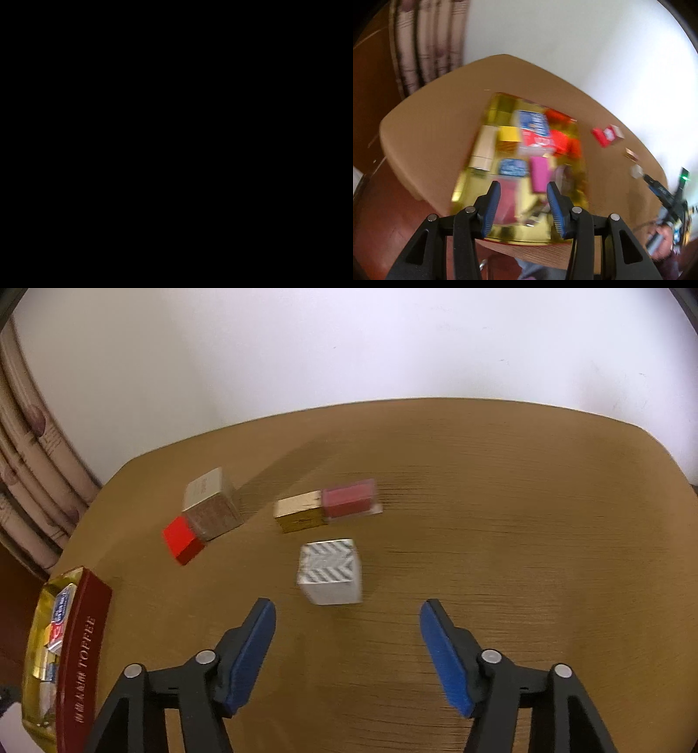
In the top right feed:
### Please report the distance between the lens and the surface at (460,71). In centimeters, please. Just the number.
34.4

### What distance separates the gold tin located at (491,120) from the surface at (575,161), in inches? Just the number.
7.2

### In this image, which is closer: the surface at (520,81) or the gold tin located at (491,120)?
gold tin located at (491,120)

